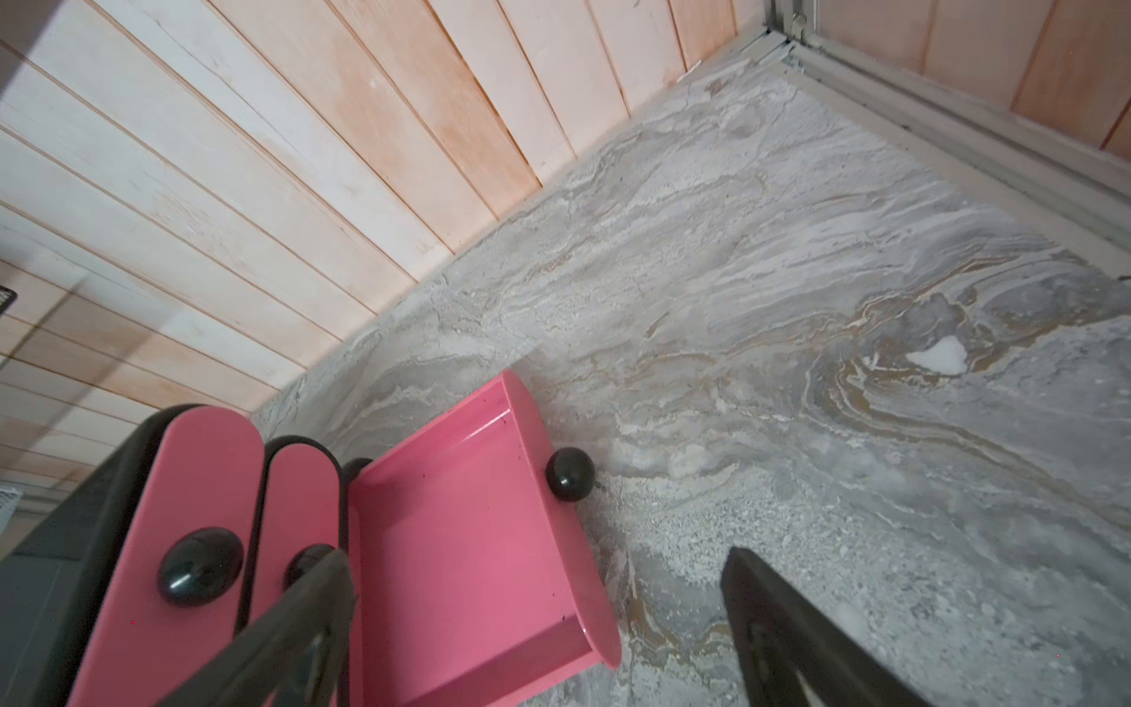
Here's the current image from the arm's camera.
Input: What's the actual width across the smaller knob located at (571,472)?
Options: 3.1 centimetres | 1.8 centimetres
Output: 3.1 centimetres
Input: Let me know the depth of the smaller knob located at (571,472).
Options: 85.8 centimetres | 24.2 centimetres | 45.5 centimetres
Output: 24.2 centimetres
